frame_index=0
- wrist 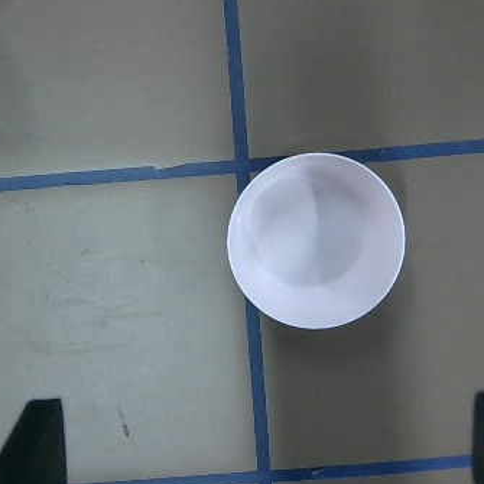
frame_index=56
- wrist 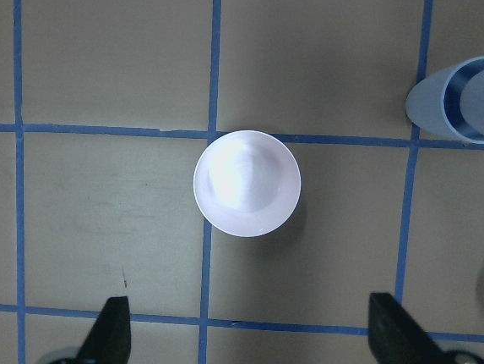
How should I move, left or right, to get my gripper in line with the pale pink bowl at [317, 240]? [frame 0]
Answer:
Right.
